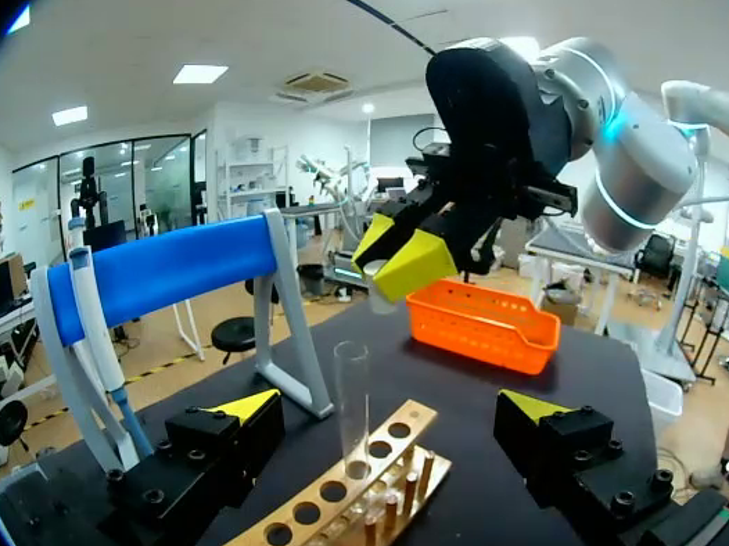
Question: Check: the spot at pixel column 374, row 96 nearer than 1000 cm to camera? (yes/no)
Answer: Yes.

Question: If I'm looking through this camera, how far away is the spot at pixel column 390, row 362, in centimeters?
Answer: 50.2 cm.

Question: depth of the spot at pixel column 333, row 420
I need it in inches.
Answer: 14.5 in.

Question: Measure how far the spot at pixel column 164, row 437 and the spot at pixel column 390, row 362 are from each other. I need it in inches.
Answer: 15.7 in.

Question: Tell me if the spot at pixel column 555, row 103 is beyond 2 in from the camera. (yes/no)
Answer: Yes.

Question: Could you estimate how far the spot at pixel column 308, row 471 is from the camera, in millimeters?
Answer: 283 mm.

